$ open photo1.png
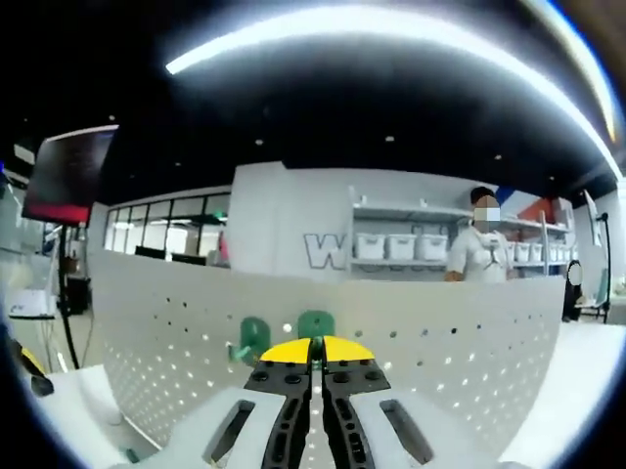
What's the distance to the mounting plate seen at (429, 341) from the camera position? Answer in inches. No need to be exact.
5 in
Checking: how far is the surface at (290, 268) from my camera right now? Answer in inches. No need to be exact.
108 in
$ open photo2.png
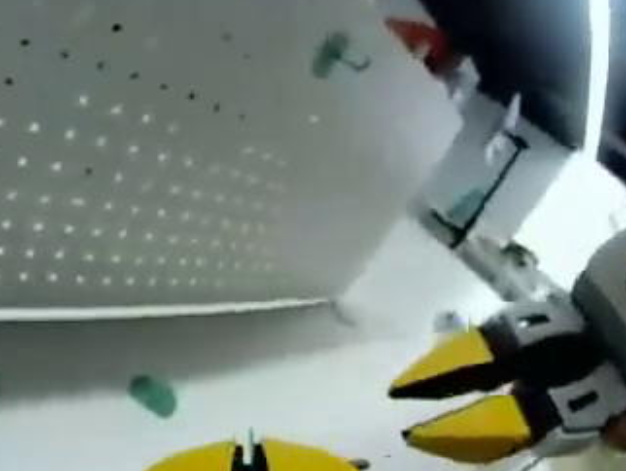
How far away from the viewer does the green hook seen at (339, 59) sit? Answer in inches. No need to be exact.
14 in
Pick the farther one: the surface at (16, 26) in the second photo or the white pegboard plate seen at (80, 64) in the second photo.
The white pegboard plate seen at (80, 64) in the second photo
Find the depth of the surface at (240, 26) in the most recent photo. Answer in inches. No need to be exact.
11 in
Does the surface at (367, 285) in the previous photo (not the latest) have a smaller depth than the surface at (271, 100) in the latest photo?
Yes
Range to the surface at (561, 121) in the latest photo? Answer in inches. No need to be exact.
171 in
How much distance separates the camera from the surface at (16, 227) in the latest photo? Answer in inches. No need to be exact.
10 in
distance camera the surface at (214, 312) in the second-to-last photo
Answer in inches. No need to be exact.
6 in
